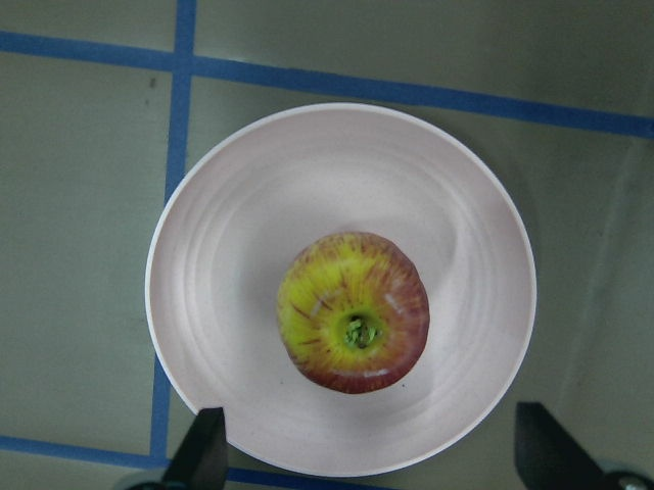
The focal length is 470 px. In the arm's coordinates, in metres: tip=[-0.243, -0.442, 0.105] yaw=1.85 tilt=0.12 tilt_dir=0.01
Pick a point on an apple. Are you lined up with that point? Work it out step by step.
Apple: pixel (354, 312)
Where the gripper would land: (362, 366)
Gap right in the picture ≈ -0.003 m
Gap up in the picture ≈ 0.022 m
Picture right, in the arm's axes = (cos(yaw), sin(yaw)) = (cos(1.85), sin(1.85)) = (-0.276, 0.961)
Picture up, in the arm's axes = (-sin(yaw), cos(yaw)) = (-0.961, -0.276)
Move = gap right * picture right + gap up * picture up = -0.003 * (-0.276, 0.961) + 0.022 * (-0.961, -0.276) = (-0.020, -0.009) m
Target = tip + move = (-0.243, -0.442) + (-0.020, -0.009) = (-0.263, -0.451) m
Length of the move = sqrt((-0.020)^2 + (-0.009)^2) = 0.022 m
Lined up (within 0.02 m)? 0.022 >= 0.02, so no
